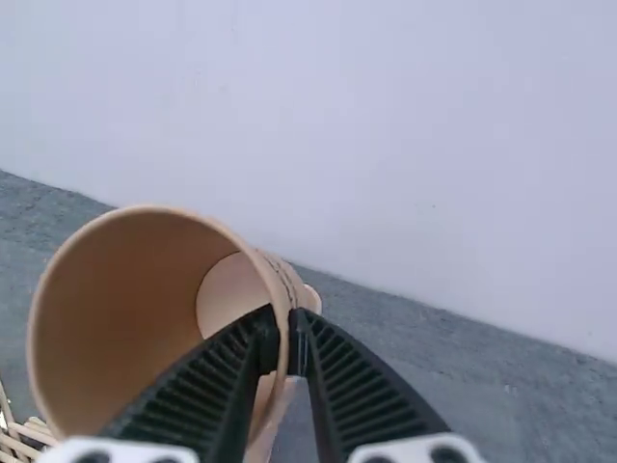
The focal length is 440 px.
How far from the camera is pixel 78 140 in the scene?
48.7 cm

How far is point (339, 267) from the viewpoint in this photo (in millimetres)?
531

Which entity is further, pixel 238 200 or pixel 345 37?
pixel 238 200

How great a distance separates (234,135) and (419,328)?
28.3 cm

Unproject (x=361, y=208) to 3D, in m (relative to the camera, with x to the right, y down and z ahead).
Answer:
(0.063, -0.019, 0.476)

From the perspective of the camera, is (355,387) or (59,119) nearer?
(355,387)

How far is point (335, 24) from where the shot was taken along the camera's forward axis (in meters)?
0.365

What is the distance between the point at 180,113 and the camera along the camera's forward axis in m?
0.441

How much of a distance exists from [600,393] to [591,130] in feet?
0.906

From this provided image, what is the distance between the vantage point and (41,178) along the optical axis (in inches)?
20.90

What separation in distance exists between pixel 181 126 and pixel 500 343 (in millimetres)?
412

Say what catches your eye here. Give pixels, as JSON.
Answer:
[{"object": "paper cup", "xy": [125, 318]}]

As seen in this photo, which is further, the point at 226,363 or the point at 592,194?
the point at 592,194

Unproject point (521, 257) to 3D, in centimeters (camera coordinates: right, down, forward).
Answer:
(23.6, 3.3, 47.7)

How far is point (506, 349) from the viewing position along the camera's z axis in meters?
0.477

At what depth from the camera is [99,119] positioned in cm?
46.3

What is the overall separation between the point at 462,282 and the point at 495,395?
5.09 inches

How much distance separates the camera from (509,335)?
49.3 centimetres
